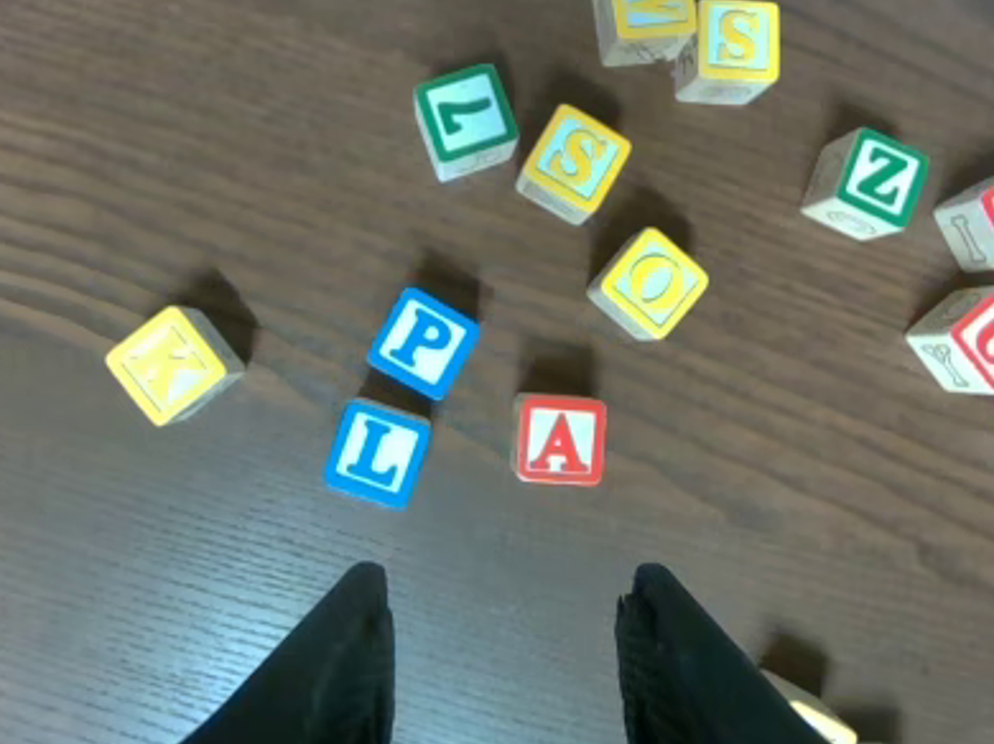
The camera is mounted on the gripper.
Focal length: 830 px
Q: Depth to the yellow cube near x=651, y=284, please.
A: 29.3 centimeters
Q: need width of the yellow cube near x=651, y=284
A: 3.2 centimeters
